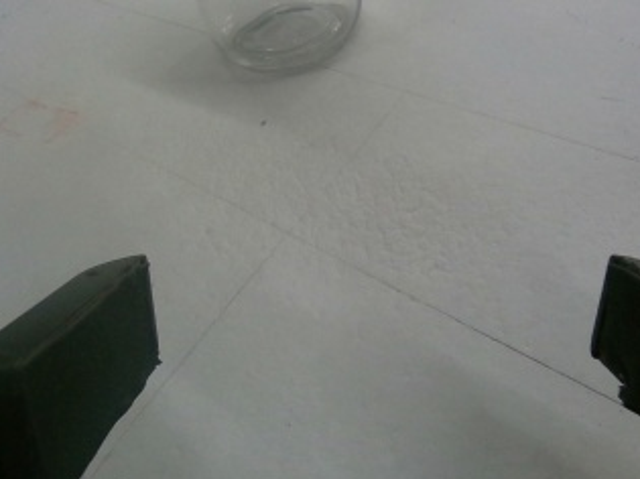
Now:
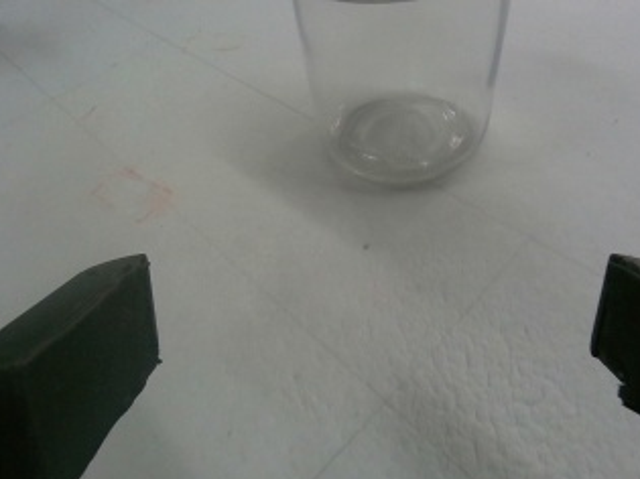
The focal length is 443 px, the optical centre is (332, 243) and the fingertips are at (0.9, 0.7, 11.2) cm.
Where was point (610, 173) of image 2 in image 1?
[471, 33]
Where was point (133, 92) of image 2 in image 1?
[27, 37]
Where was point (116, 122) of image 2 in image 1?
[14, 65]
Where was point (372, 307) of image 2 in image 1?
[272, 166]
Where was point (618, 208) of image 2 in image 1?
[479, 57]
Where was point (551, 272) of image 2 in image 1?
[424, 113]
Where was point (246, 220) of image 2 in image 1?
[152, 122]
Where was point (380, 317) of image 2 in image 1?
[280, 172]
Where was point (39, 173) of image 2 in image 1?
out of view
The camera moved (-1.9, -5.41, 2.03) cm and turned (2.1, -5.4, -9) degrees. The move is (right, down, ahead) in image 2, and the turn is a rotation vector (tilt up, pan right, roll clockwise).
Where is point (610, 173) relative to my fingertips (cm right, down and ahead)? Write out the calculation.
In image 1: (471, 33)
Lens distortion: small
Corrected for the turn = (471, 33) rotated by (-2.1, 5.4, 9) degrees = (547, 73)
Parallax in y = 73 - 173 = -100 px
Pixels from centre = 73 - 243 = -170 px
Depth = (focal length * move down - pixels from centre * move ahead) / parallax = (443 * (-5.41) - (-170) * 2.03) / (-100) = (-2396.63 - (-345.1)) / (-100) = -2051.53 / (-100) = 20.5 cm
Right of the camera ≈ 13.0 cm
Down from the camera ≈ -3.3 cm
Offset = (right, down, depth) - fingertips = (13.0, -3.3, 20.5) - (0.9, 0.7, 11.2) = (12.1, -4.0, 9.3) cm
Would the fingertips close on that exact spot? no
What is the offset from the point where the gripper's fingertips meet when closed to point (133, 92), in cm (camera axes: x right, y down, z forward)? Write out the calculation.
In image 1: (27, 37)
Lens distortion: small
Corrected for the turn = (27, 37) rotated by (-2.1, 5.4, 9) degrees = (121, 28)
Parallax in y = 28 - 92 = -64 px
Pixels from centre = 28 - 243 = -215 px
Depth = (focal length * move down - pixels from centre * move ahead) / parallax = (443 * (-5.41) - (-215) * 2.03) / (-64) = (-2396.63 - (-436.45)) / (-64) = -1960.18 / (-64) = 30.6 cm
Right of the camera ≈ -13.9 cm
Down from the camera ≈ -10.5 cm
Offset = (right, down, depth) - fingertips = (-13.9, -10.5, 30.6) - (0.9, 0.7, 11.2) = (-14.8, -11.2, 19.4) cm
Would the fingertips close on that exact spot? no
